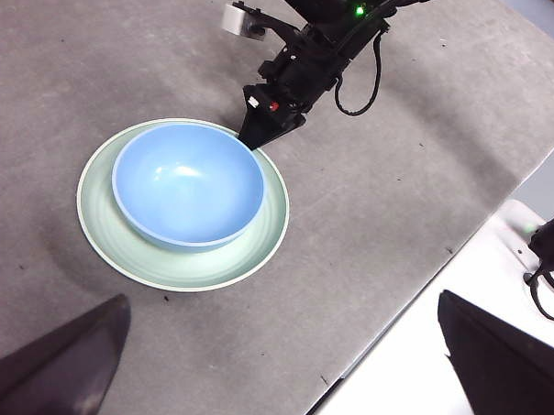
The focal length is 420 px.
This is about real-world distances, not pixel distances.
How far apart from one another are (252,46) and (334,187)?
0.252m

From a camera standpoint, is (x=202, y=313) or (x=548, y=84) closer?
(x=202, y=313)

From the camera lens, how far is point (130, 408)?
0.328m

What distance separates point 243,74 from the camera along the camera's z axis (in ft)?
1.834

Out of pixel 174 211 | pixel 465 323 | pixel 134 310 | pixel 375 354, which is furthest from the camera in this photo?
pixel 174 211

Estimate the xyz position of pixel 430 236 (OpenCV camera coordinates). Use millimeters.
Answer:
(181, 35, 488)

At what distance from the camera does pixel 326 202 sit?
1.571ft

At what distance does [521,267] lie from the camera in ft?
1.609

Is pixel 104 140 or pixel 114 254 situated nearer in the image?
pixel 114 254

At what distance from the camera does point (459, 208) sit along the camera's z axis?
523 mm

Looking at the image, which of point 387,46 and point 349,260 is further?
point 387,46

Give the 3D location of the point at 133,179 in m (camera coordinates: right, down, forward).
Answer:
(-0.139, -0.028, 0.408)

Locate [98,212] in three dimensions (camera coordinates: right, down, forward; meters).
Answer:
(-0.169, 0.004, 0.401)

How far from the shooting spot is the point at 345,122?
556mm

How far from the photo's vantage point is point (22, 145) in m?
0.426

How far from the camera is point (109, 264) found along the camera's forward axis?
0.380 meters

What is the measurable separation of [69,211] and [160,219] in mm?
84

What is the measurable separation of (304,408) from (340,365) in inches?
1.97

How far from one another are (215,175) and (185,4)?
0.312 metres

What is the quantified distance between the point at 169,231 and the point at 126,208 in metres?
0.046

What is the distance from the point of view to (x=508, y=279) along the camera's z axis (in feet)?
1.562

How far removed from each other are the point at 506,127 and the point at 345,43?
38.5 centimetres

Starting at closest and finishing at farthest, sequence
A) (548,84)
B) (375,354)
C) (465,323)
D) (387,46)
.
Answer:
1. (465,323)
2. (375,354)
3. (387,46)
4. (548,84)
